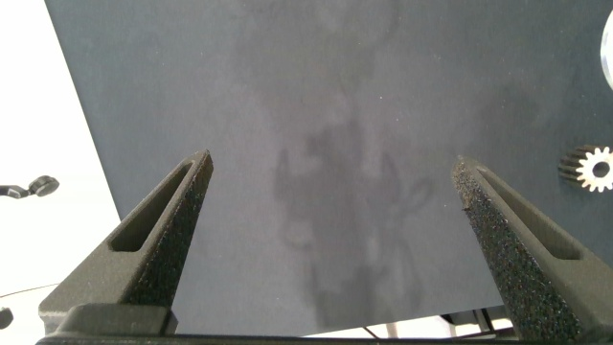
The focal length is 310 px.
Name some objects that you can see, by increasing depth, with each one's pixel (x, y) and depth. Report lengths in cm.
1. black plastic part: [551, 286], 7.1 cm
2. black plastic part: [141, 262], 7.2 cm
3. white gear: [586, 174], 29.1 cm

